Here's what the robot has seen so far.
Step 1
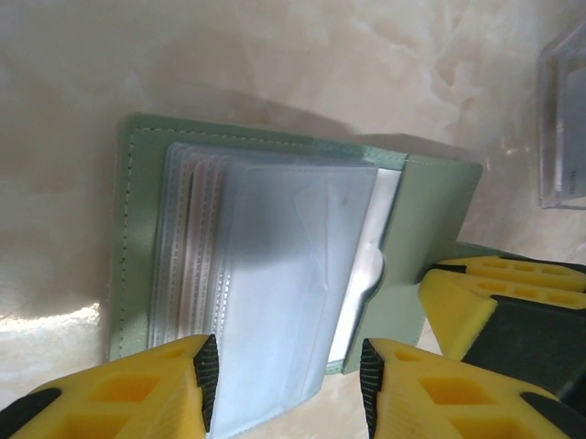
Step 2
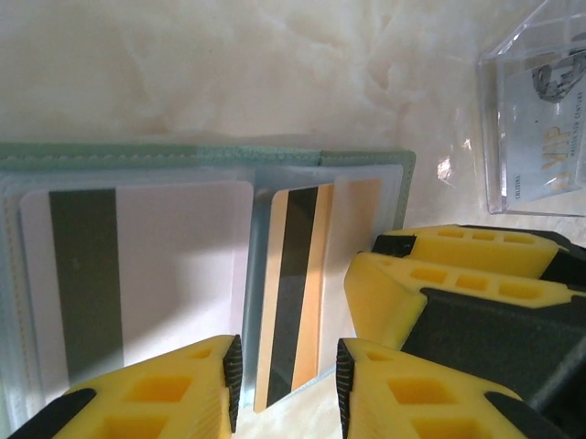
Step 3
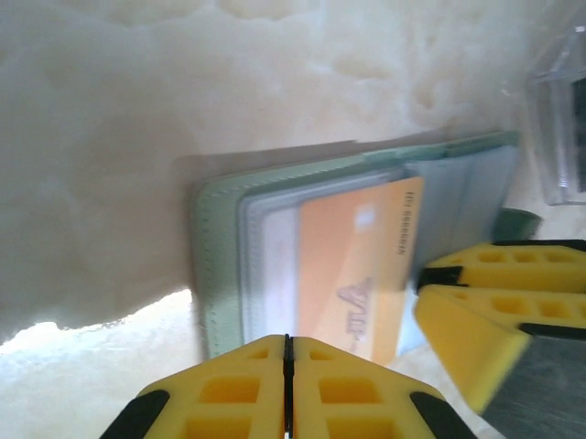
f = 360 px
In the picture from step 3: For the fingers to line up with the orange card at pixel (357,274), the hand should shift 23 millimeters to the right.
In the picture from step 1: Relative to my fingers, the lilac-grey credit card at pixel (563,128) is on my right.
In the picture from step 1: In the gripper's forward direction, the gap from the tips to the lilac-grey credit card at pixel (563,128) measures 129 millimeters.
